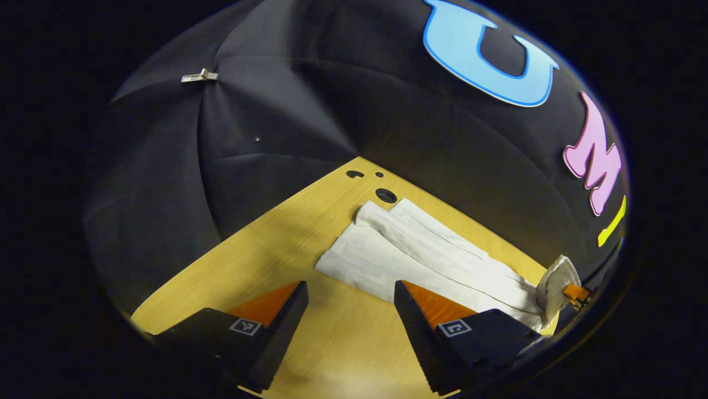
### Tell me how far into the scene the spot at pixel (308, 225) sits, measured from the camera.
11.6 in

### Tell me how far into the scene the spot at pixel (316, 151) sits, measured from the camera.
19.3 in

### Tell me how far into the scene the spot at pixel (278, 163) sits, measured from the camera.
18.6 in

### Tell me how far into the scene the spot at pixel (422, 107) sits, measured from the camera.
12.8 in

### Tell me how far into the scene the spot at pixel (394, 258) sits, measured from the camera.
11.1 in

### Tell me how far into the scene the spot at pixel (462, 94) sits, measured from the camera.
10.0 in

